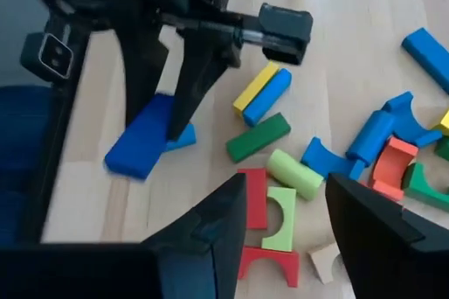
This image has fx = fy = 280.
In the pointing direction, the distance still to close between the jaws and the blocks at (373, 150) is 179 mm.
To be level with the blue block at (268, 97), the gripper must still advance 230 mm.
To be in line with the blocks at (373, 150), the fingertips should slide 111 mm to the right.
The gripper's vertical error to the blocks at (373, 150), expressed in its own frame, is 58 mm down.
